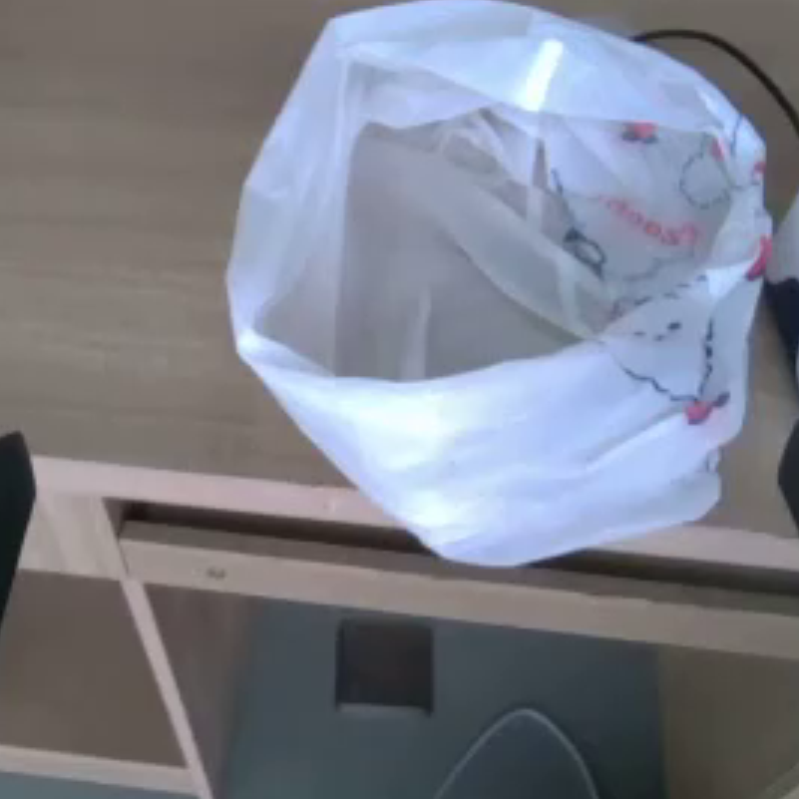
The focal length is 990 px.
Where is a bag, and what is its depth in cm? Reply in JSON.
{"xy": [507, 246], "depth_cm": 54.3}
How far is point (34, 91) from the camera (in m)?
0.634
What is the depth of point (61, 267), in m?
0.544
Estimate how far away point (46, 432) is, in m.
0.481
